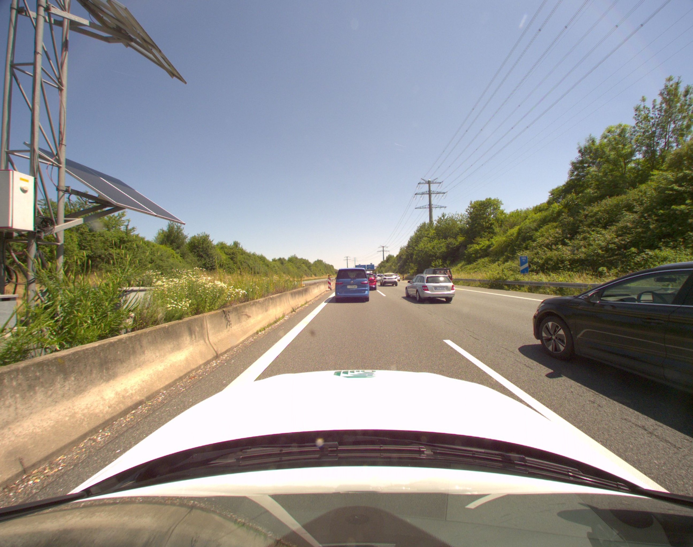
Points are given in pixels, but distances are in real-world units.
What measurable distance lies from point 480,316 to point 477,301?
4.78 meters

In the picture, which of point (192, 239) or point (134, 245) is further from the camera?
point (192, 239)

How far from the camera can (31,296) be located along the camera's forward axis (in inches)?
106

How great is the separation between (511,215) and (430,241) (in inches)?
782

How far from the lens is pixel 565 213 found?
2407 cm

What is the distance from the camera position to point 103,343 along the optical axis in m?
2.84

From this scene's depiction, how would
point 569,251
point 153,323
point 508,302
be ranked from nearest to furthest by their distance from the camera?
point 153,323, point 508,302, point 569,251

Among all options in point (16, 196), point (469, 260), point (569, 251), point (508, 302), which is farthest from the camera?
point (469, 260)

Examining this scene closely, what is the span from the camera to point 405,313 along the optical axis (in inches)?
386

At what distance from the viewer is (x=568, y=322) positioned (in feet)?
13.8

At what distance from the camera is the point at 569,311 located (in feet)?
13.6

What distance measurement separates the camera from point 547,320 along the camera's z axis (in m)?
4.66

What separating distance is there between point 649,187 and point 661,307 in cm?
2380

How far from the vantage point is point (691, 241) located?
12.9 metres

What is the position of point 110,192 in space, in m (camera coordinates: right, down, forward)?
(-3.50, -1.14, 3.77)

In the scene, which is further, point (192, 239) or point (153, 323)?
point (192, 239)

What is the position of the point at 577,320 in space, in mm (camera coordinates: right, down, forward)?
(3462, 737, 3963)

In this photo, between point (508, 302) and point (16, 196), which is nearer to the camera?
point (16, 196)

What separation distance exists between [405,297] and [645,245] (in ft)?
45.4

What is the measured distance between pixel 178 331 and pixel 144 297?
68cm

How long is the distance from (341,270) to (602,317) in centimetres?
1104

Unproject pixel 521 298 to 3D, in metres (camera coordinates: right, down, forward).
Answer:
(9.33, 1.43, 14.22)

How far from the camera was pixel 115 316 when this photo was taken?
3.35m
